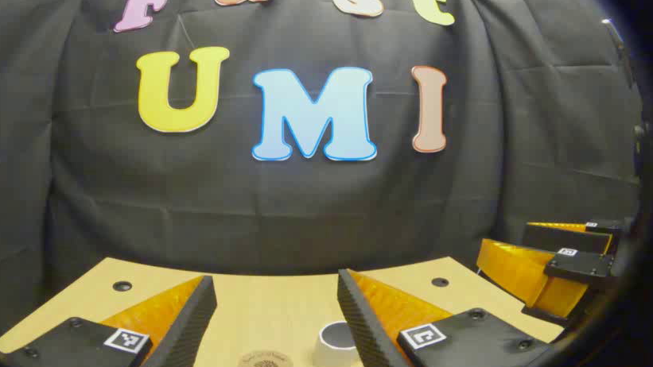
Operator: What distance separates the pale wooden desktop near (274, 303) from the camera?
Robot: 0.543m
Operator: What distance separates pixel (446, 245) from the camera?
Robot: 0.777m
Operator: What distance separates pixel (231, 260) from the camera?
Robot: 0.713m
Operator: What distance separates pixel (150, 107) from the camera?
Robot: 0.596m
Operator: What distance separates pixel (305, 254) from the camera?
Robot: 0.752m
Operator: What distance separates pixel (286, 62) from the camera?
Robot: 0.654m
